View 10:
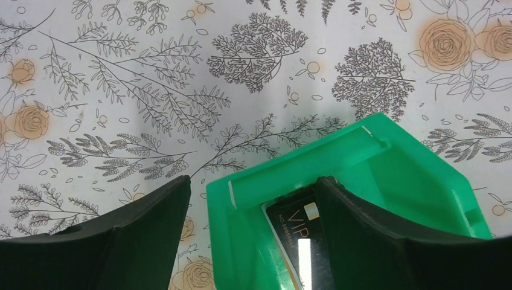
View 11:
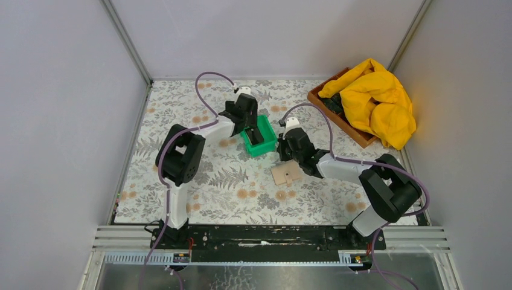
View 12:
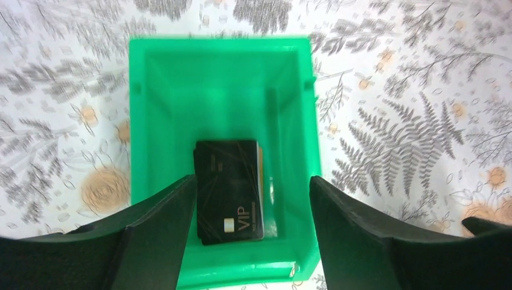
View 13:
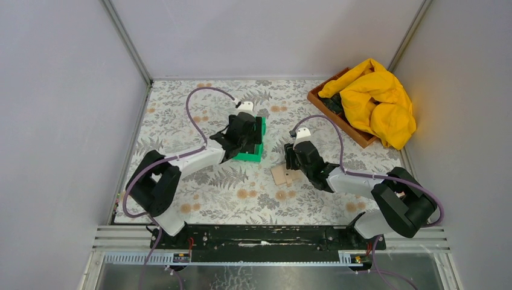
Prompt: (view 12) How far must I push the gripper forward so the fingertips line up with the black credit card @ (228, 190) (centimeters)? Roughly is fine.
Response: 4 centimetres

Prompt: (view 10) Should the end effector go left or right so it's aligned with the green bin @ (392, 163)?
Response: right

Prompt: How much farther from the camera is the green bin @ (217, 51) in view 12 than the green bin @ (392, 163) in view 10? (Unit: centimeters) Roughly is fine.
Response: 2 centimetres

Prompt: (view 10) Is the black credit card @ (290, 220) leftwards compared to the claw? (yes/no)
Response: no

